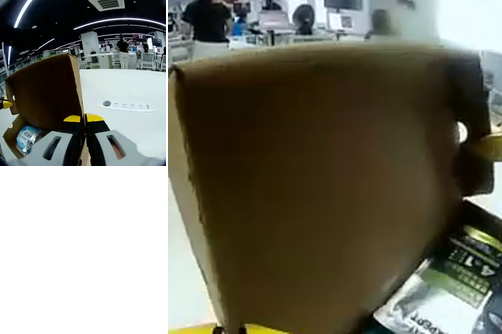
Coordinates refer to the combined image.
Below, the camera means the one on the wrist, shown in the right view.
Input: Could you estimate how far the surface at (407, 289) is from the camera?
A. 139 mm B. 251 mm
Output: B
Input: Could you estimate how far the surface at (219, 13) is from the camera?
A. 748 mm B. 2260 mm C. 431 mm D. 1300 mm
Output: B
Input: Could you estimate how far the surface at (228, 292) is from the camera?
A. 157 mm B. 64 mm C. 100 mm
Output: C
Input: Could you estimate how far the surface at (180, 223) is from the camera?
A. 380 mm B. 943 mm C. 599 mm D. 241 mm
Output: A
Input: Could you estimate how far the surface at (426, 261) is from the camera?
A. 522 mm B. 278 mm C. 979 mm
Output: B
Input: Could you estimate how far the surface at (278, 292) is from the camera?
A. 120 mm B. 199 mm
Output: A
